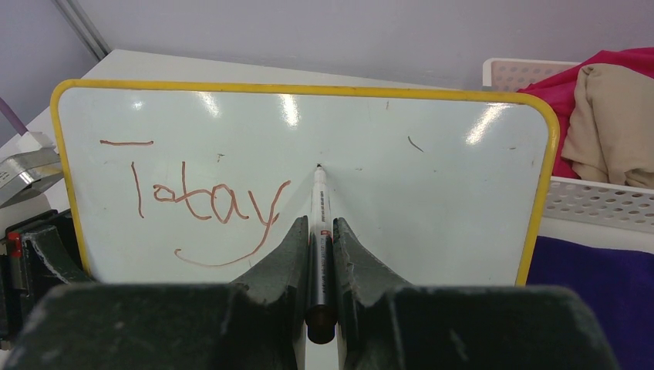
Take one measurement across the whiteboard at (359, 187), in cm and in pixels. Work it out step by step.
Physical span: about 34.7 cm
Endpoints: (66, 180), (545, 192)
Span in the image = sqrt((545 - 66)^2 + (192 - 180)^2) = 479 px
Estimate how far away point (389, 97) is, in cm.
20.5
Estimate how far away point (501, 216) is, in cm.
21.1
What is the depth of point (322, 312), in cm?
9.3
